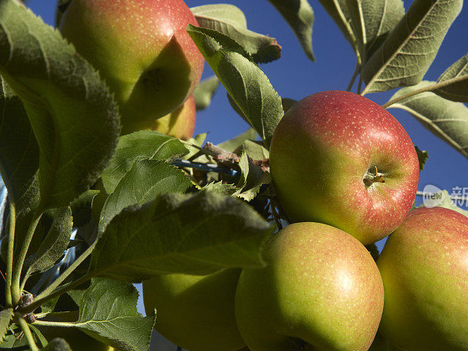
measured distance the leaf at pixel (180, 237) to the apple at pixel (310, 302): 8.7 cm.
farther of the apple at pixel (310, 302) and the leaf at pixel (180, 237): The apple.
